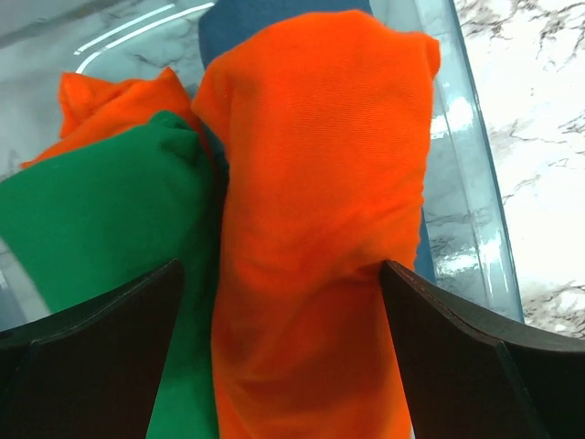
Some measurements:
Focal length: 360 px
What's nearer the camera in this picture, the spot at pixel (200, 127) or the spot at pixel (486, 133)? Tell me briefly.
That would be the spot at pixel (200, 127).
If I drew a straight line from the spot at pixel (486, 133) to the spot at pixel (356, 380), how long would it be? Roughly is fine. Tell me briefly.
Somewhere around 18 cm.
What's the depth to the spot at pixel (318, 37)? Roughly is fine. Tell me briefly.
The spot at pixel (318, 37) sits about 12 cm away.
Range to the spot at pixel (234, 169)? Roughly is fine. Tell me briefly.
13 cm from the camera.
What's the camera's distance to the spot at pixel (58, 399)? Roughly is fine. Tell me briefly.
7 cm from the camera.
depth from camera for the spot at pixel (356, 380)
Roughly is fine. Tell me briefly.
That's 14 cm.
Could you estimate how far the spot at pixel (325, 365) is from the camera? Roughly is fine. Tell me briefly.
It's roughly 14 cm from the lens.
